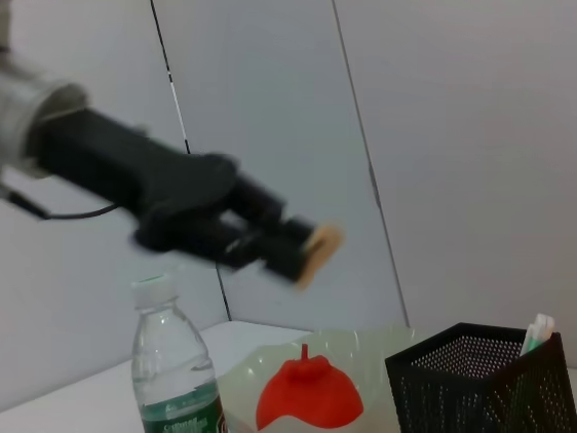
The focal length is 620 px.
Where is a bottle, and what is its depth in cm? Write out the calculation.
Pixel: (171, 372)
Edge pixels: (131, 366), (208, 350)
Size in the image = √((208 - 131)² + (366 - 350)²) = 79 px
True size ≈ 5.6 cm
Distance = focal length × true size / size in the image = 620 × 5.6 / 79 = 43.9 cm
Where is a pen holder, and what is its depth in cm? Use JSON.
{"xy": [474, 383], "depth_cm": 32.0}
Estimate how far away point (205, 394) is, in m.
0.45
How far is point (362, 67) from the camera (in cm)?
68.2
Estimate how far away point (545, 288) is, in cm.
56.5
